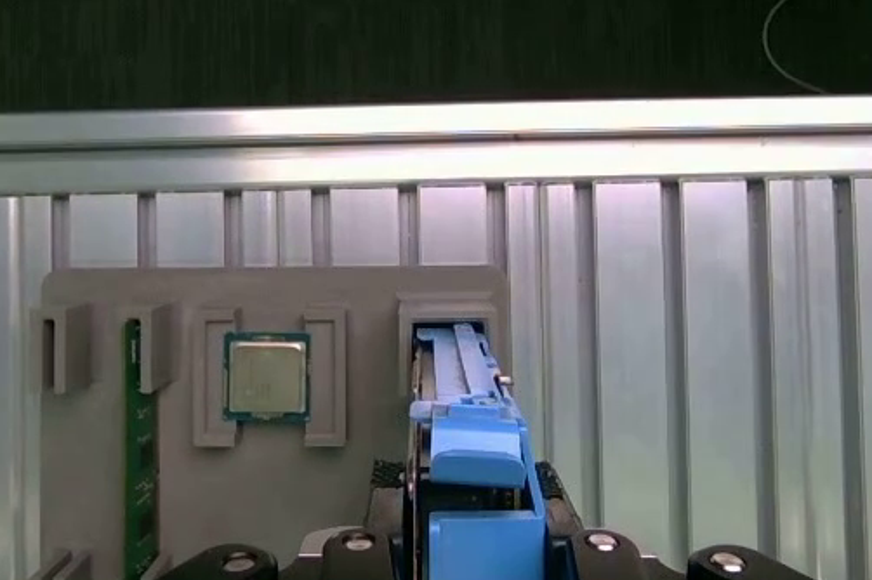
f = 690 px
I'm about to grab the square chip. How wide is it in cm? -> 3.5 centimetres.
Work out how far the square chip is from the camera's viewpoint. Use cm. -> 28.9 centimetres.
